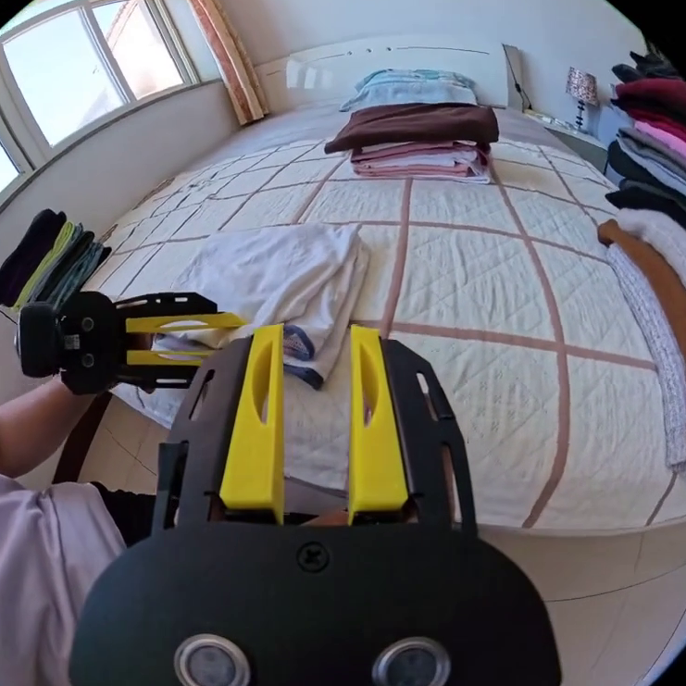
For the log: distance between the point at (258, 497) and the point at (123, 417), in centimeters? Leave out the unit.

142.5

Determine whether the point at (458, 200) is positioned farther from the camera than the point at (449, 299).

yes

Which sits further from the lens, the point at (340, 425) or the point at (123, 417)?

point at (123, 417)

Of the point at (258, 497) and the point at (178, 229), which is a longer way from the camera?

point at (178, 229)

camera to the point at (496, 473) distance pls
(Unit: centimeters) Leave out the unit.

17.3

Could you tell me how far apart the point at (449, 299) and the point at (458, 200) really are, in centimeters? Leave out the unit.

24.1

